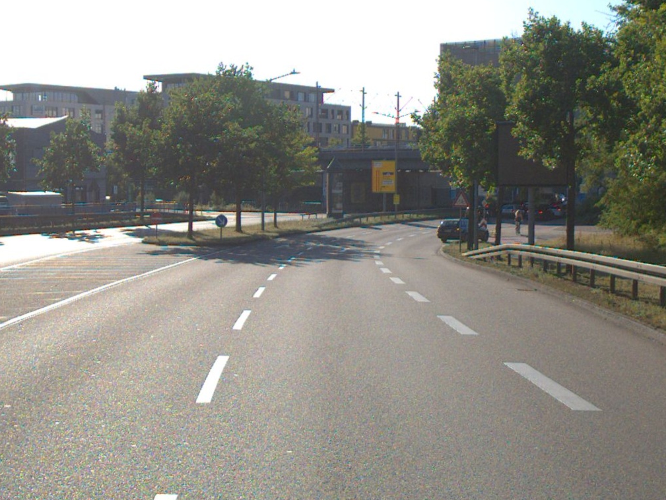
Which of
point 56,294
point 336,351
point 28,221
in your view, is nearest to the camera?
point 336,351

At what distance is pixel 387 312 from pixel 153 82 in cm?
6313

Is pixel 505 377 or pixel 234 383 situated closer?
pixel 234 383

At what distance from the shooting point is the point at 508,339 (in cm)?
1445

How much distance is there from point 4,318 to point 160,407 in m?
7.72

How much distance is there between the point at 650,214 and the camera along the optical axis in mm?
60504

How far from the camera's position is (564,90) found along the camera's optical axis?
89.3 feet

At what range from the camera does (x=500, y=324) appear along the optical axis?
16.5 metres

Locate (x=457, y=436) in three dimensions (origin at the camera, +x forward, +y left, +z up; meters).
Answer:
(7.84, -0.91, -1.30)

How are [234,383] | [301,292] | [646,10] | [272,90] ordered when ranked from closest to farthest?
1. [234,383]
2. [646,10]
3. [301,292]
4. [272,90]

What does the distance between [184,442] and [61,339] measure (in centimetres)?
627

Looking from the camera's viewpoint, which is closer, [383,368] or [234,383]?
[234,383]

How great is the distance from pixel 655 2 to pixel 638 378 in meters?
7.80

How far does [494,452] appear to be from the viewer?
7.20m

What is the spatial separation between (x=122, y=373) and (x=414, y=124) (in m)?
43.3

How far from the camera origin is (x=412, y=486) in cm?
636

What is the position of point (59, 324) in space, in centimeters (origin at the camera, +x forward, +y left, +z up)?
(1502, 385, -100)

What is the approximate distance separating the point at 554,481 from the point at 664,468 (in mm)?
821

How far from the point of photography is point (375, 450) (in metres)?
7.23

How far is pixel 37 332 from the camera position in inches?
551

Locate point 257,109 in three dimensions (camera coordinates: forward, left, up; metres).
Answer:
(62.87, 4.47, 7.95)

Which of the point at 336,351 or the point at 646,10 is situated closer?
the point at 336,351

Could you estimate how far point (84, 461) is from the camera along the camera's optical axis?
683cm
